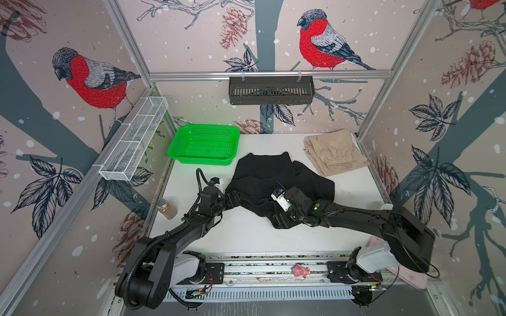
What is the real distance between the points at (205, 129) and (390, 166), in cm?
103.9
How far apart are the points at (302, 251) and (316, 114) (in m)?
0.758
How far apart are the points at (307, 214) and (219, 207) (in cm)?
33.8
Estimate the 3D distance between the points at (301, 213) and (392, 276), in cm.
46.9
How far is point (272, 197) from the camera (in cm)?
80.0
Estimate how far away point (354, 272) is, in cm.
65.9
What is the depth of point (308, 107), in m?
1.130
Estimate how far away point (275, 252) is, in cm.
80.8
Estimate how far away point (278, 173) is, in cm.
103.9
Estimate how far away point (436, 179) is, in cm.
71.5
